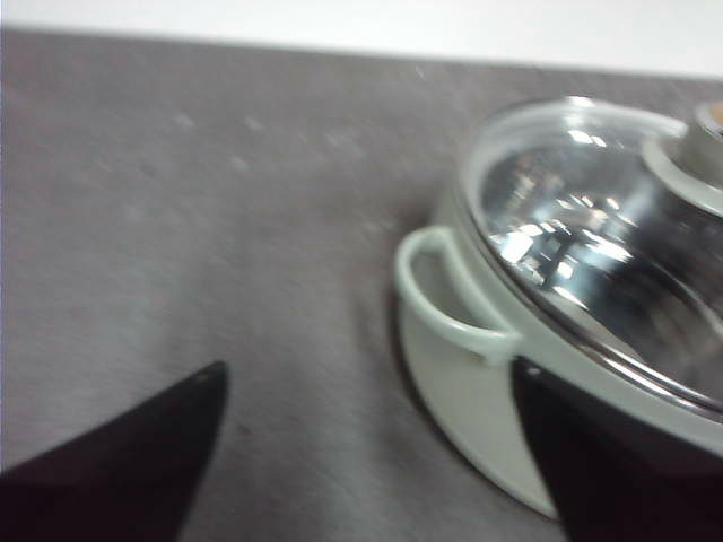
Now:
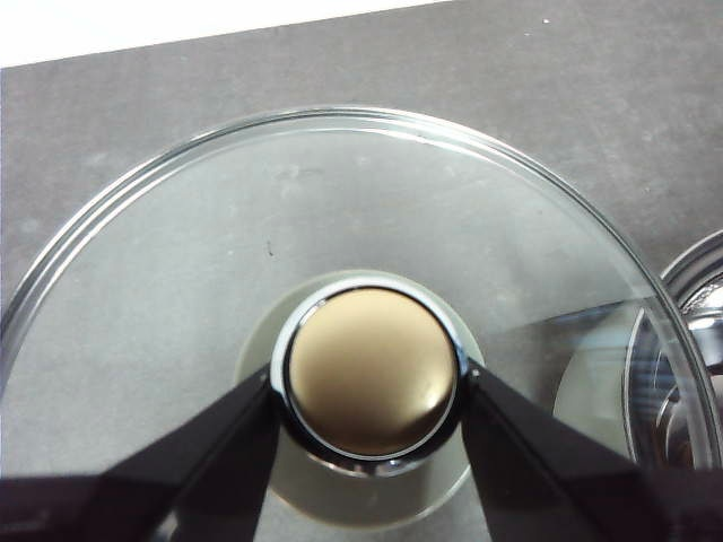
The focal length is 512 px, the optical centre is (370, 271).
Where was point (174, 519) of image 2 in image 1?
on the gripper
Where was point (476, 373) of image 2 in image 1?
on the gripper
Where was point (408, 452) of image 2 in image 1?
moved
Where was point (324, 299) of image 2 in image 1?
moved
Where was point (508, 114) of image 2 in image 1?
[388, 116]
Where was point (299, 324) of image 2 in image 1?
moved
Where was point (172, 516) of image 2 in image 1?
on the gripper
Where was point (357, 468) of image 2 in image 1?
moved
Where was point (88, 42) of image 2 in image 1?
out of view
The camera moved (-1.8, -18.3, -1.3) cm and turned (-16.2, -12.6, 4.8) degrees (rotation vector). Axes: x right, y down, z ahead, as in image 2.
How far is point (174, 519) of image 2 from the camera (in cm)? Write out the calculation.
In image 1: it moves with the camera, so can't triangulate
Estimated depth ≈ 7.1 cm
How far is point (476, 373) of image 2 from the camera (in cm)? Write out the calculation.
In image 1: it moves with the camera, so can't triangulate
Estimated depth ≈ 11.7 cm
